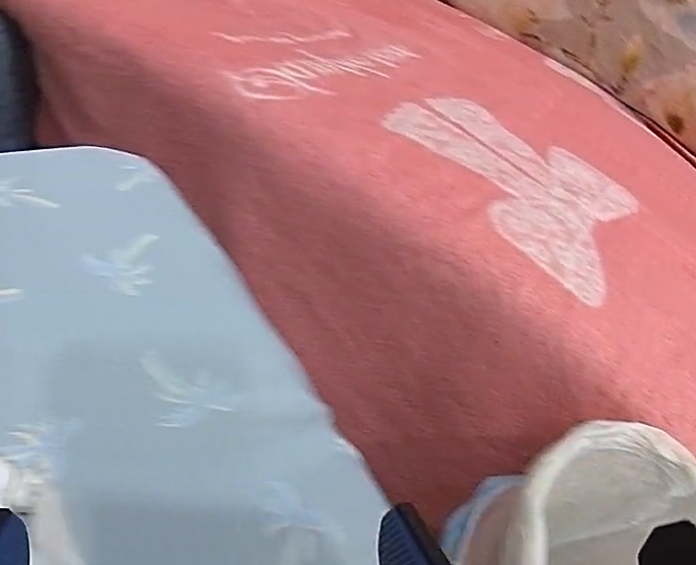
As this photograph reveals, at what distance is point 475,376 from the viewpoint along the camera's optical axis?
1.386ft

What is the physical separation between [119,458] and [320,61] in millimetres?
414

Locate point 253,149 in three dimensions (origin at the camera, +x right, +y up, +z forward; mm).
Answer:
(-67, 99, 451)

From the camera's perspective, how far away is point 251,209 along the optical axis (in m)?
0.472

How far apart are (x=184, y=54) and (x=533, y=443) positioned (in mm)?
395

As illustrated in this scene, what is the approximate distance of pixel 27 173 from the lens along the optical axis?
35.5 centimetres

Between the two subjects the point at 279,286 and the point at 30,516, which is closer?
the point at 30,516

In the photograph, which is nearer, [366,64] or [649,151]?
[366,64]

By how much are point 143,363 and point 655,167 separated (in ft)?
2.334

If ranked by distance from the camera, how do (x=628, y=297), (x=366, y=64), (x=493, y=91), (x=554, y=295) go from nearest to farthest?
(x=554, y=295)
(x=628, y=297)
(x=366, y=64)
(x=493, y=91)

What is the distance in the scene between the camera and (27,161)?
36.5 cm

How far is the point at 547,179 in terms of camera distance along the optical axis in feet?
1.798

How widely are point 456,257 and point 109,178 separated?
9.15 inches

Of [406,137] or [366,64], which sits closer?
[406,137]

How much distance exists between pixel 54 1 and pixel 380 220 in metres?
0.385

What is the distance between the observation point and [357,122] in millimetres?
463

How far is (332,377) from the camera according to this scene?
484mm

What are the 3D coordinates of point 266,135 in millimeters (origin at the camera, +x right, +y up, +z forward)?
(-56, 107, 444)

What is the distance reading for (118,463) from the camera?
24.2cm

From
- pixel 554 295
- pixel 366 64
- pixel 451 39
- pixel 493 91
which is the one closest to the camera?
pixel 554 295

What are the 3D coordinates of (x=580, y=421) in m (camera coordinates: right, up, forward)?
(0.161, -0.088, 0.395)

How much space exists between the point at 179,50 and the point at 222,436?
1.109 ft

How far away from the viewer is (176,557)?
0.729ft
